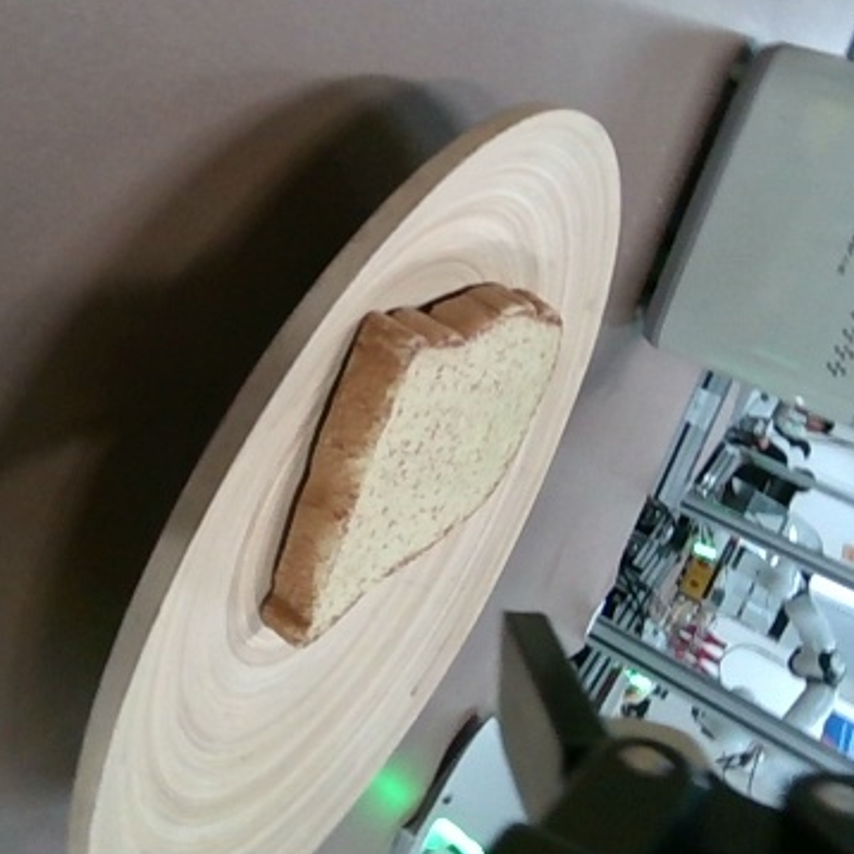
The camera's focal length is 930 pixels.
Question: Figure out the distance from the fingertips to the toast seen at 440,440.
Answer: around 16.9 centimetres

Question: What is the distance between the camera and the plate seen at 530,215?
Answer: around 32.0 centimetres

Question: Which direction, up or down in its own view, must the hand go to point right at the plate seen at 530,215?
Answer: up

